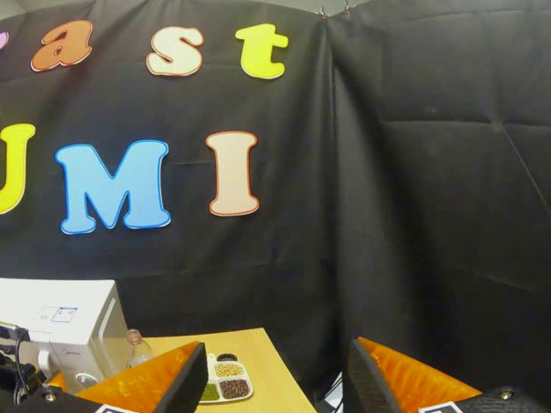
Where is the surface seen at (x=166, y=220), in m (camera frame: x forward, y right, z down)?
(0.844, -0.334, 0.046)

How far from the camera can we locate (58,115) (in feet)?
2.191

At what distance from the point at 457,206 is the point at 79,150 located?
3.292 ft

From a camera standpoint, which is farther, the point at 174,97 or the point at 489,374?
the point at 174,97

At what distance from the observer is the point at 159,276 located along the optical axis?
0.840 metres

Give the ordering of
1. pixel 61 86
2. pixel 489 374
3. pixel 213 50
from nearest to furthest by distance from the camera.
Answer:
pixel 489 374 < pixel 61 86 < pixel 213 50

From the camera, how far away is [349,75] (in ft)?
2.813

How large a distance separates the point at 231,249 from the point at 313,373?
2.371 ft

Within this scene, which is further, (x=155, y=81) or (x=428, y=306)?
(x=155, y=81)

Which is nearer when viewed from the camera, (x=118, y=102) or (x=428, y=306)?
(x=428, y=306)

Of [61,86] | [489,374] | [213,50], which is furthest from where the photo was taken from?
[213,50]

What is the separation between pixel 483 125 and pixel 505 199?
175 millimetres

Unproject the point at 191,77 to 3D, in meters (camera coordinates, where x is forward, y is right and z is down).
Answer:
(0.833, -0.268, -0.477)

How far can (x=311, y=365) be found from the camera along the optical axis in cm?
104.7

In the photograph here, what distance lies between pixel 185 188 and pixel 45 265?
1.775 ft

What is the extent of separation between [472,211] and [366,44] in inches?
26.07

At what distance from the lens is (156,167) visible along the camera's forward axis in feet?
2.696

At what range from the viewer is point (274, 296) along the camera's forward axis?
0.995 metres

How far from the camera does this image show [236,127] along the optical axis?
0.909m

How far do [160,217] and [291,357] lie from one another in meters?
0.797

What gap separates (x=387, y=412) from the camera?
7.4cm

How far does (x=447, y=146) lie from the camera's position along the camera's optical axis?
543 mm

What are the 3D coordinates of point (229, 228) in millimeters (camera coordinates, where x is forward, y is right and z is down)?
(924, -146, 81)
